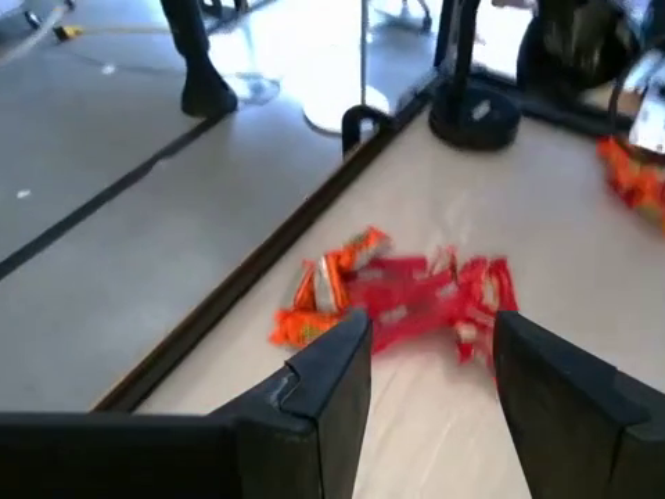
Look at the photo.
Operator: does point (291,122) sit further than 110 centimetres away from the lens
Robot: Yes.
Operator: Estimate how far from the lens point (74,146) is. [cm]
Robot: ~215.2 centimetres.
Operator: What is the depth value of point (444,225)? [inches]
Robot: ~20.1 inches.
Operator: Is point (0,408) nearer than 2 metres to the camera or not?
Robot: Yes.
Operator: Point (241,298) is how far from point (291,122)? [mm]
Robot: ~1857 millimetres.
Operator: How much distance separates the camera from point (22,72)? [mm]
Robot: ~2581 millimetres.
